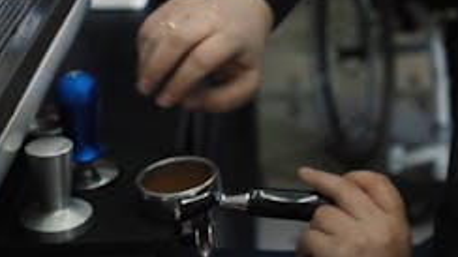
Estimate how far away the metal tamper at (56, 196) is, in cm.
72.1
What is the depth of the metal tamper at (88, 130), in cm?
77.7
